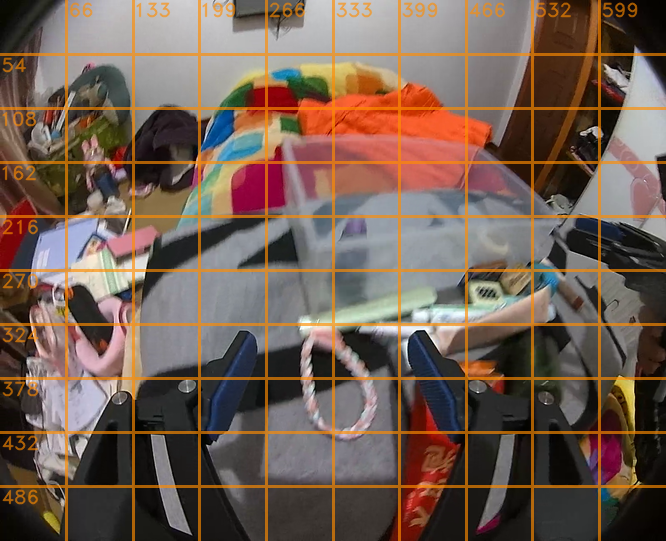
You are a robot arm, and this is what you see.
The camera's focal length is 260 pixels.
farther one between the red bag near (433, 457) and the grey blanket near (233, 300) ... grey blanket
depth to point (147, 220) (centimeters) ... 62.2
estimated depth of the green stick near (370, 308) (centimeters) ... 17.8
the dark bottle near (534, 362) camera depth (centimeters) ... 12.1
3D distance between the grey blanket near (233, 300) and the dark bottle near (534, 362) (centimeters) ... 22.1
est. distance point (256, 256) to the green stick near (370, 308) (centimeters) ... 10.5
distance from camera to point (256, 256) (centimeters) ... 21.1
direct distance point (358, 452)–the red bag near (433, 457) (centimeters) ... 4.5
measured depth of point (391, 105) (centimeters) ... 54.3
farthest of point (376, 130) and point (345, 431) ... point (376, 130)
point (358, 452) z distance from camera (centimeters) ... 12.2
